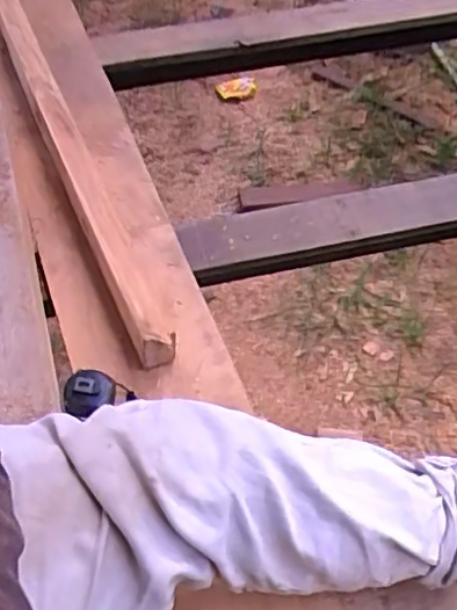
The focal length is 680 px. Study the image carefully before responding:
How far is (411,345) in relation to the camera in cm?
191.2

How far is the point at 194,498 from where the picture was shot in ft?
1.688

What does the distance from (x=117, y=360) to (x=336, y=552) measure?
1.259ft

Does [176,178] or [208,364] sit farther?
[176,178]

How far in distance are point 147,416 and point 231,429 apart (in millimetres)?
69

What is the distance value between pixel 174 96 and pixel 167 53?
1394 millimetres

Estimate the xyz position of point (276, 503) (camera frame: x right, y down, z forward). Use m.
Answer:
(0.040, 0.165, 0.560)

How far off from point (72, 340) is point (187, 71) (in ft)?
2.524

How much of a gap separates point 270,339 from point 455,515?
1.291 m

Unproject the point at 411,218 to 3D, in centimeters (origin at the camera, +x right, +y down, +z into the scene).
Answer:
(26.0, -12.1, 102.9)

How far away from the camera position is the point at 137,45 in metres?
1.278

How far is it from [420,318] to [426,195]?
95.8 centimetres

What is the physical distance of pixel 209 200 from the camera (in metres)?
2.358

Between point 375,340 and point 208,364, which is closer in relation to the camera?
point 208,364

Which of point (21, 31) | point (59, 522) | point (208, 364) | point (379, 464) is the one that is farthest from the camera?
point (21, 31)

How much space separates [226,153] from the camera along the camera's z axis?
2.440 meters

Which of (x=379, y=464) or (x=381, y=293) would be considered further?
(x=381, y=293)

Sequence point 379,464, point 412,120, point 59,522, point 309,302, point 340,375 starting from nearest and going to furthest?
point 59,522
point 379,464
point 340,375
point 309,302
point 412,120

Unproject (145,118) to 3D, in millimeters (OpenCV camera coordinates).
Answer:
(-316, -692, 2625)

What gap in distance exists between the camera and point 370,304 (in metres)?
2.010

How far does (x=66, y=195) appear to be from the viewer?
101.9cm

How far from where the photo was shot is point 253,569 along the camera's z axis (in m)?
0.562

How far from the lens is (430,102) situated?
264.3cm
